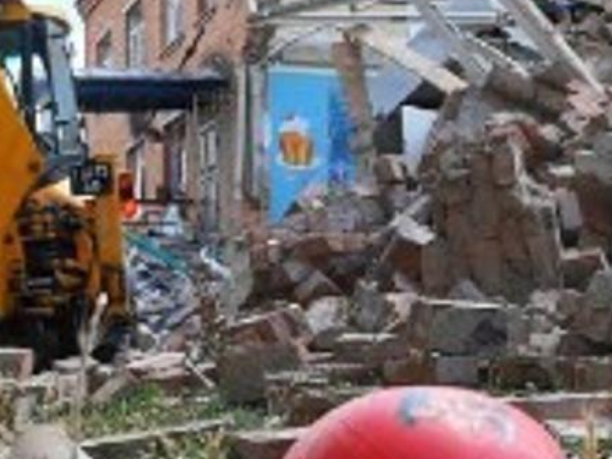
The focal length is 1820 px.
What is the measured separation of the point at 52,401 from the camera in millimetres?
7257

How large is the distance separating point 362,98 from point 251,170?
7.51 metres

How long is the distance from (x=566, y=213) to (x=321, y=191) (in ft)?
20.4

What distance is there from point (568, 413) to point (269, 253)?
761cm

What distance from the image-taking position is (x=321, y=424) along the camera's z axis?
2.54 m

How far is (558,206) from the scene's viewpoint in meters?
11.1

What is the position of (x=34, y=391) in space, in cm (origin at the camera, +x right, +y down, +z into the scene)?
(-118, 70, 803)

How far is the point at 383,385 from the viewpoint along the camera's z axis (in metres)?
7.70

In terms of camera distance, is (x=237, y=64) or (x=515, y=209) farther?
(x=237, y=64)

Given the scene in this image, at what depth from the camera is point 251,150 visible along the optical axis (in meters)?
24.6

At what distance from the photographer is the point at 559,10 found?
20008mm

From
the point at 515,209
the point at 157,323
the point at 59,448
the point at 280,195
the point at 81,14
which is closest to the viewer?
the point at 59,448

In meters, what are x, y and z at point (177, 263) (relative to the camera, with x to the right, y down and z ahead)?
(-1.54, 0.41, 22.02)

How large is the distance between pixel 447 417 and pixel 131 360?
879cm

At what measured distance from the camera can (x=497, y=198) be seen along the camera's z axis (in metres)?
11.1

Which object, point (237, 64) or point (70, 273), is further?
point (237, 64)

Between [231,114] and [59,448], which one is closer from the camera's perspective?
[59,448]

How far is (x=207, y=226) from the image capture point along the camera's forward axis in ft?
87.8

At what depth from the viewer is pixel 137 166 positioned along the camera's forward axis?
32295 millimetres

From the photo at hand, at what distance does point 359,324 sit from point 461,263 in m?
1.02

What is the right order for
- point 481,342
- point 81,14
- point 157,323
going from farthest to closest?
point 81,14, point 157,323, point 481,342

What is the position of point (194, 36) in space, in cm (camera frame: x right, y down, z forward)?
(-167, -289, 2745)

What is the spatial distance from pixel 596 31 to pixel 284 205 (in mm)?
7765
